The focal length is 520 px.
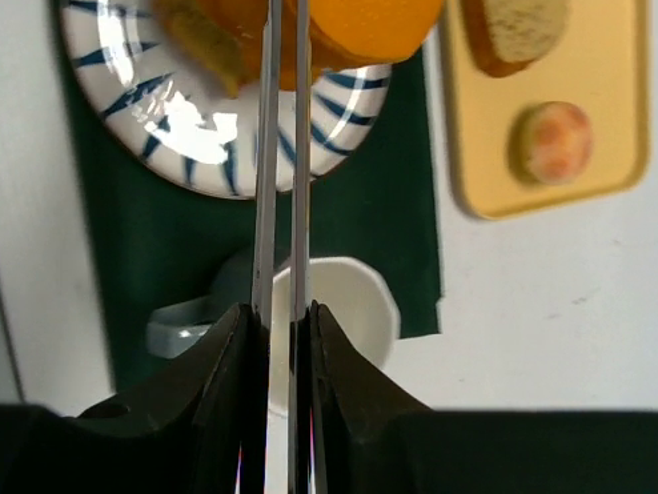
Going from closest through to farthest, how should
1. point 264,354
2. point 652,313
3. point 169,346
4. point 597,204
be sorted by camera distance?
1. point 264,354
2. point 169,346
3. point 597,204
4. point 652,313

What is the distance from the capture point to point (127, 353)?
31.7 centimetres

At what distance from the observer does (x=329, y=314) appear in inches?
5.22

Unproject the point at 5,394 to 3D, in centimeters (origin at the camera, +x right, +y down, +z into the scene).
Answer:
(-19.2, 8.8, 29.6)

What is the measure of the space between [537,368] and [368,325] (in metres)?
0.294

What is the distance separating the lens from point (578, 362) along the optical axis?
512 millimetres

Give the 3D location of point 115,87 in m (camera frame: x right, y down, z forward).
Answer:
(-0.121, -0.090, 0.289)

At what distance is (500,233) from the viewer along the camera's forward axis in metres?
0.449

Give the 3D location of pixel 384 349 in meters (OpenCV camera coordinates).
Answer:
(0.028, 0.052, 0.266)

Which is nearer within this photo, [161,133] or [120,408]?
[120,408]

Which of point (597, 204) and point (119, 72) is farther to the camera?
point (597, 204)

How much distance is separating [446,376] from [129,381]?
0.839 ft

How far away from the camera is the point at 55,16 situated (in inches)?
11.29

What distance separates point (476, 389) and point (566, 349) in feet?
0.363

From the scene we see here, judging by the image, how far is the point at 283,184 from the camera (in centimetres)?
33.3

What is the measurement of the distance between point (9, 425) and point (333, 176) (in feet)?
1.071

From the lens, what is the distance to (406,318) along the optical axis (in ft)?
1.252

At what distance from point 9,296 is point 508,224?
1.234 feet

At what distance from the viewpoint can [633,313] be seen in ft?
1.769

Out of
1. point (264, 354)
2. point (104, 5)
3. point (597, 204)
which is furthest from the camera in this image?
point (597, 204)

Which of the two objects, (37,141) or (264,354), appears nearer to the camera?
(264,354)

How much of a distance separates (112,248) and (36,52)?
0.118 m

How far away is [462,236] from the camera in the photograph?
43.1 centimetres
